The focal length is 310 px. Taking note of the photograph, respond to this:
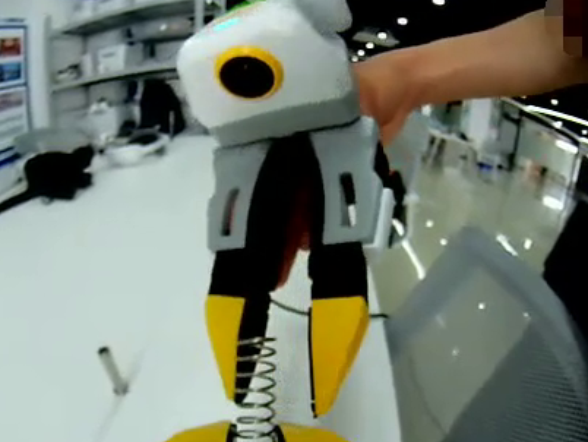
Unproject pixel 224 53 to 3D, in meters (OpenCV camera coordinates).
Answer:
(-0.024, -0.067, 0.107)

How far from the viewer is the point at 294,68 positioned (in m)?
0.114

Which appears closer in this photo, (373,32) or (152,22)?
(152,22)

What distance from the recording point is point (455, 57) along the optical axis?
0.193 meters

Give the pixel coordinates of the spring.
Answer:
(256, 391)

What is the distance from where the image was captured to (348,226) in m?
0.128

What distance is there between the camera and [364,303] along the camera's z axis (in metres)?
0.113

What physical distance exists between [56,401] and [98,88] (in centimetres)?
331.3

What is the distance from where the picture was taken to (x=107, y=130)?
2.062 m

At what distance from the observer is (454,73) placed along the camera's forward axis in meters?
0.198

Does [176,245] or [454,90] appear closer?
[454,90]

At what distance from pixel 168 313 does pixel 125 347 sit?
0.235 feet

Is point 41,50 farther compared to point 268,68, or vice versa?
point 41,50

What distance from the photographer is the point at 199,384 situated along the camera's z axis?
25.2 centimetres

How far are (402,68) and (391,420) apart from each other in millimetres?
295

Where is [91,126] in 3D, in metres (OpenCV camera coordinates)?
(-1.571, -0.844, 2.041)

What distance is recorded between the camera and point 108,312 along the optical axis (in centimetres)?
32.2

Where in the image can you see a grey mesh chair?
(506, 404)

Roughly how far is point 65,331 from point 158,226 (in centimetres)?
30.0
